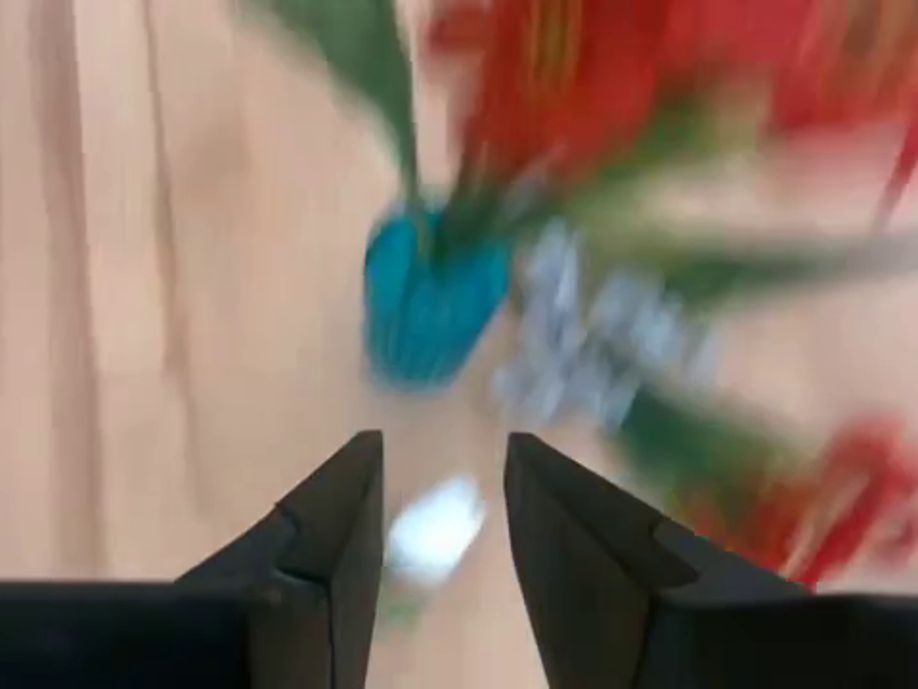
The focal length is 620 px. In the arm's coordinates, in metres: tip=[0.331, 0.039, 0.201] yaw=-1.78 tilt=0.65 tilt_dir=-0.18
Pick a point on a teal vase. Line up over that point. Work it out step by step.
Teal vase: pixel (433, 303)
Going straight down, the gripper lands at: (419, 502)
Error right in the image ~ 0.002 m
Error up in the image ~ 0.064 m
Image right, in the arm's axes = (cos(yaw), sin(yaw)) = (cos(-1.78), sin(-1.78)) = (-0.208, -0.978)
Image up, in the arm's axes = (-sin(yaw), cos(yaw)) = (0.978, -0.208)
Move = error right * image right + error up * image up = 0.002 * (-0.208, -0.978) + 0.064 * (0.978, -0.208) = (0.062, -0.015) m
Goal = tip + move = (0.331, 0.039) + (0.062, -0.015) = (0.393, 0.024) m
Length of the move = sqrt(0.062**2 + (-0.015)**2) = 0.064 m
Lined up to begin with (within 0.02 m)? 0.064 >= 0.02, so no
